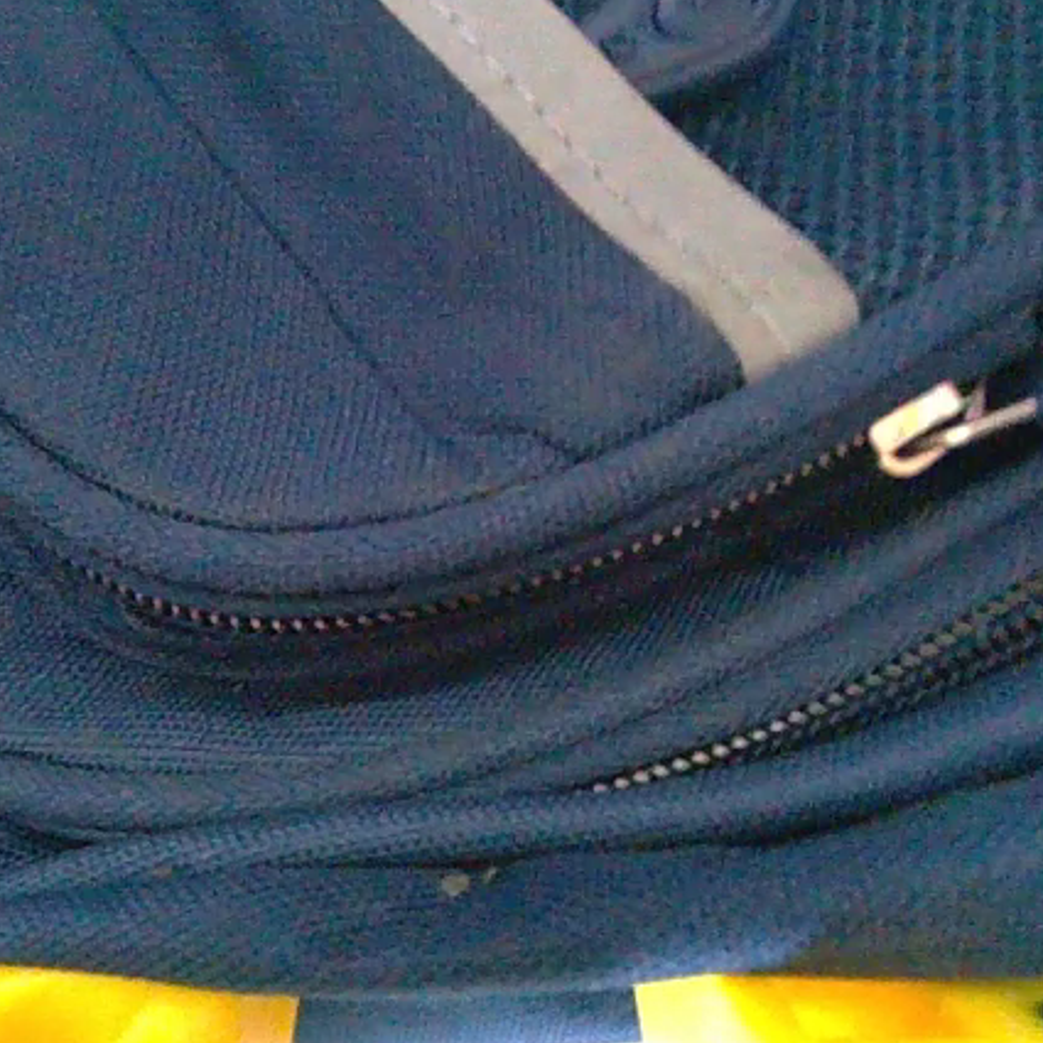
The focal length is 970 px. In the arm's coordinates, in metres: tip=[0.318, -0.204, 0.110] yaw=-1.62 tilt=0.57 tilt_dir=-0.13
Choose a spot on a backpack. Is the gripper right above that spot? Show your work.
Backpack: pixel (295, 629)
Spot straight below the gripper: (465, 907)
Error right in the image ~ -0.015 m
Error up in the image ~ 0.027 m
Image right, in the arm's axes = (cos(yaw), sin(yaw)) = (cos(-1.62), sin(-1.62)) = (-0.049, -0.999)
Image up, in the arm's axes = (-sin(yaw), cos(yaw)) = (0.999, -0.049)
Move = error right * image right + error up * image up = -0.015 * (-0.049, -0.999) + 0.027 * (0.999, -0.049) = (0.028, 0.014) m
Target = tip + move = (0.318, -0.204) + (0.028, 0.014) = (0.346, -0.190) m
Distance to move = sqrt(0.028**2 + 0.014**2) = 0.031 m
Lined up (within 0.02 m)? 0.031 >= 0.02, so no
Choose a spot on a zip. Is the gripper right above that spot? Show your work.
Zip: pixel (1004, 639)
Spot straight below the gripper: (465, 907)
Error right in the image ~ 0.041 m
Error up in the image ~ 0.026 m
Image right, in the arm's axes = (cos(yaw), sin(yaw)) = (cos(-1.62), sin(-1.62)) = (-0.049, -0.999)
Image up, in the arm's axes = (-sin(yaw), cos(yaw)) = (0.999, -0.049)
Move = error right * image right + error up * image up = 0.041 * (-0.049, -0.999) + 0.026 * (0.999, -0.049) = (0.024, -0.042) m
Target = tip + move = (0.318, -0.204) + (0.024, -0.042) = (0.342, -0.246) m
Distance to move = sqrt(0.024**2 + (-0.042)**2) = 0.048 m
Lined up (within 0.02 m)? 0.048 >= 0.02, so no
